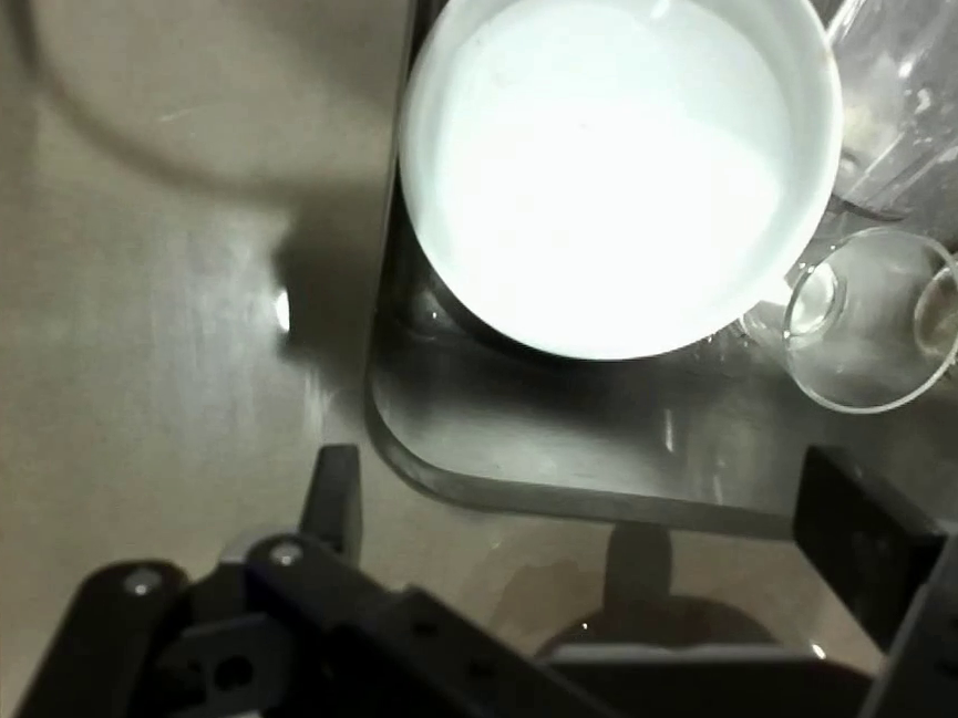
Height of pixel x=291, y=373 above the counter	0 cm.
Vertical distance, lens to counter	20 cm.
